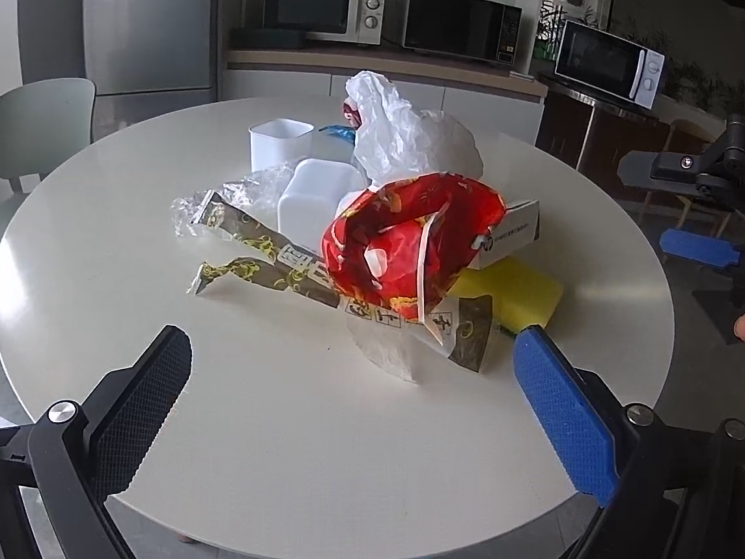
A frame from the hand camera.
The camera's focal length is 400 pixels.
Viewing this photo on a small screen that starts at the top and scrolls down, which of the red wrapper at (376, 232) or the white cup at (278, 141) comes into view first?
the white cup

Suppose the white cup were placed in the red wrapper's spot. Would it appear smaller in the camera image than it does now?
no

